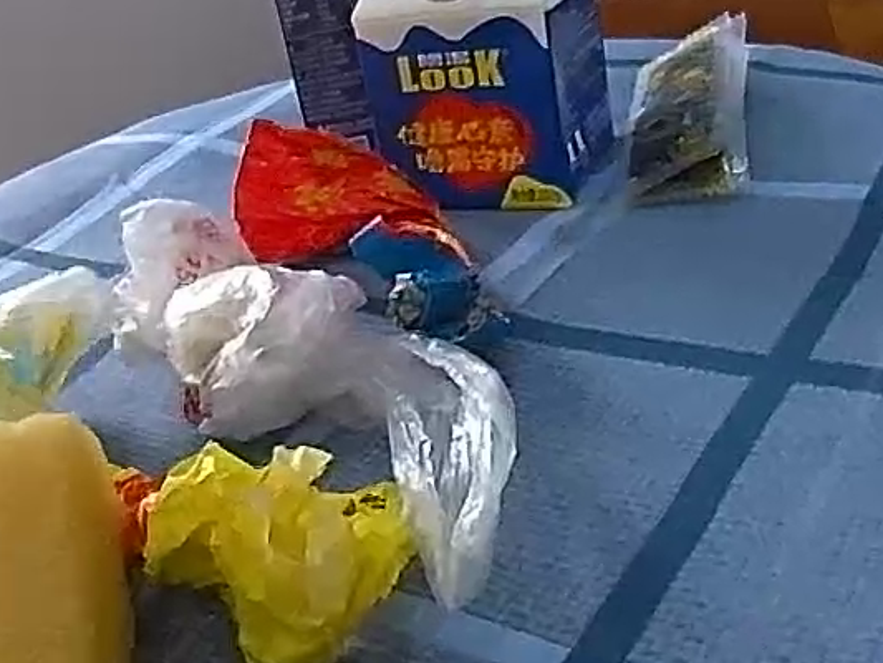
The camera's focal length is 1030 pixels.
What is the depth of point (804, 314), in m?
0.278
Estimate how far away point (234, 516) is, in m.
0.175
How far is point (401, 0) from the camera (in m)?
0.326
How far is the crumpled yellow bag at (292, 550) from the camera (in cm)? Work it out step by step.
Physical size ≈ 4.5 cm
Edges: (186, 457), (369, 618)
Size in pixels = √((369 − 186)² + (618 − 457)²) = 244 px
Depth = focal length × physical size / size in pixels = 1030 × 4.5 / 244 = 19.0 cm
